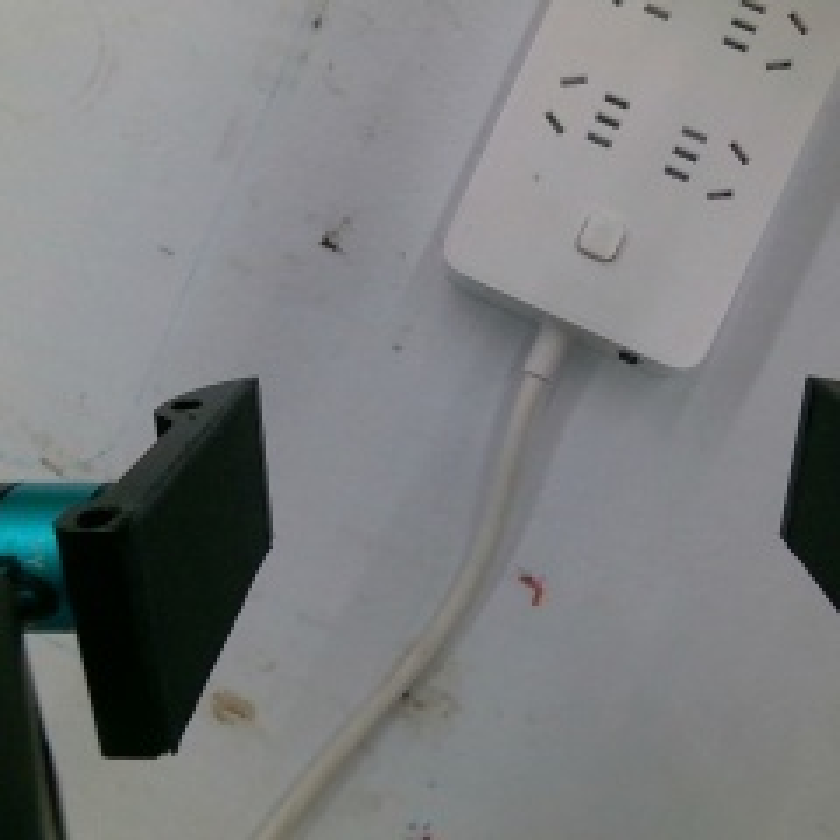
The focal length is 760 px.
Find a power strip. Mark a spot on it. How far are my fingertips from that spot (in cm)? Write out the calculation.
Where the fingertips would meet: at (527, 470), depth ≈ 11.4 cm
Power strip: at (670, 89), depth ≈ 22.6 cm
Forward = object depth - fingertip depth = 22.6 - 11.4 = 11.2 cm
Right of the fingertips ≈ 5.2 cm
Down from the fingertips ≈ -10.6 cm
Straight-line distance = √(forward² + right² + down²) = √(11.2² + 5.2² + (-10.6)²) = 16.3 cm
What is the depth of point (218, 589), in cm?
9.2
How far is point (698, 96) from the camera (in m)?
0.23
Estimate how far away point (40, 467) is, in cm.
26.8
